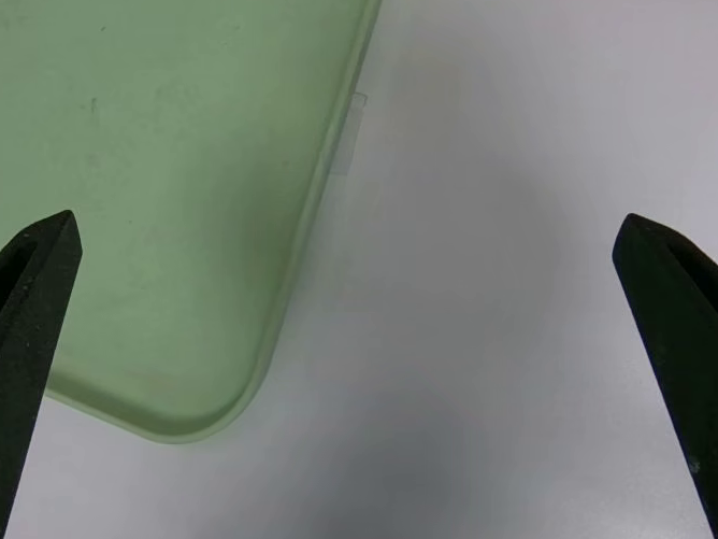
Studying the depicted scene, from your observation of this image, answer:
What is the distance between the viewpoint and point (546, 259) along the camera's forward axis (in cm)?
23.7

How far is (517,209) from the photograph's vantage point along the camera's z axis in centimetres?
24.1

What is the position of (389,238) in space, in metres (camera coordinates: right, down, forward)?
(0.010, -0.011, 0.248)

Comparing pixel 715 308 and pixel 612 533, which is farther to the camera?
pixel 612 533

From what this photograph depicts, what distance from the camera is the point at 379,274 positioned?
0.25m

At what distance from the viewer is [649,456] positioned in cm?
22.2

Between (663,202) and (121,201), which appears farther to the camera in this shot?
(121,201)

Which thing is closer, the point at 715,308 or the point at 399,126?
the point at 715,308

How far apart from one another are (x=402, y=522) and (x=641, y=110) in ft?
0.51

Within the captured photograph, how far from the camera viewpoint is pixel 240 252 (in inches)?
10.12

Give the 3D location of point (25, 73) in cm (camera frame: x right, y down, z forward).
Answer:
(-14.6, -8.5, 28.9)

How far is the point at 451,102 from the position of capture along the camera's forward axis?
251 mm

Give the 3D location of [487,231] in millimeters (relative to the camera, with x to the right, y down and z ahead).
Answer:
(42, -13, 242)

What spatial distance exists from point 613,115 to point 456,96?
52 mm

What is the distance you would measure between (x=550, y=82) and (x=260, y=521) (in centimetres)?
18.2

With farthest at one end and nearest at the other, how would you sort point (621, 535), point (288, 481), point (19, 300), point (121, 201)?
1. point (121, 201)
2. point (288, 481)
3. point (621, 535)
4. point (19, 300)

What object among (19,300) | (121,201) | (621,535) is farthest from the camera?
(121,201)

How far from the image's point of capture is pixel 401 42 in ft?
0.85

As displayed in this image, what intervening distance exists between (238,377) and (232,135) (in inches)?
3.61

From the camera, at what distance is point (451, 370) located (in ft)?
0.78

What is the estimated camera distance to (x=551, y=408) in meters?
0.23

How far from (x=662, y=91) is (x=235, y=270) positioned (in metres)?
0.16

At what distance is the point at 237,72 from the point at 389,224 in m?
0.09
